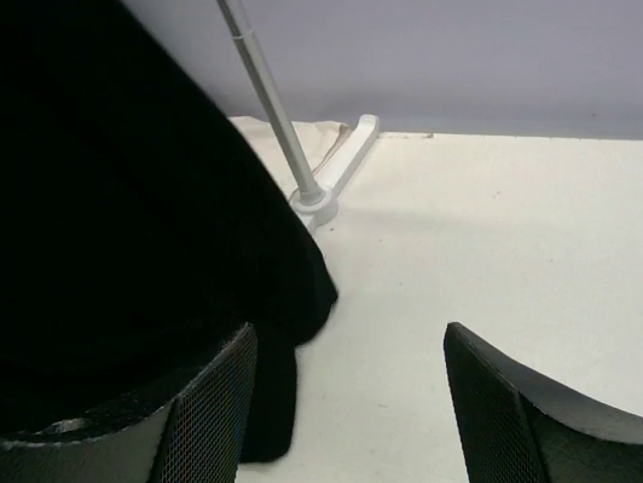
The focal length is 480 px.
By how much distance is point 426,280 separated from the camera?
0.544m

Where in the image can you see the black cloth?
(92,210)

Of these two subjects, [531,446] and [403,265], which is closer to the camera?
[531,446]

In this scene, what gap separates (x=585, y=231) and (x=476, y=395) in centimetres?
50.0

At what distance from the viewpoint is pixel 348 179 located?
2.273 feet

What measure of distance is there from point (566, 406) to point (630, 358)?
434 mm

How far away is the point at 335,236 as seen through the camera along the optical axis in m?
0.626

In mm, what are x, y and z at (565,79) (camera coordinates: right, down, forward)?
(326, -217, 621)

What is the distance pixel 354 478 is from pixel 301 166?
36.5 cm

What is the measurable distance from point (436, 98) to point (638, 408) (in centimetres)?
49.5

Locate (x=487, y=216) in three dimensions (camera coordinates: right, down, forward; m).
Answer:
(0.208, -0.032, 0.584)

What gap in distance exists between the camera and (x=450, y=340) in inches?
5.59

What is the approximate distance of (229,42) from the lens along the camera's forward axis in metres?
0.773

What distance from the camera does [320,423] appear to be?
0.465m

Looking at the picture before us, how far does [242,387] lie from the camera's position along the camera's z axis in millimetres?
131

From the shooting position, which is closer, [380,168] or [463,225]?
[463,225]

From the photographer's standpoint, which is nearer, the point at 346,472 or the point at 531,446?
the point at 531,446

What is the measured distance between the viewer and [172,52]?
32.72 inches
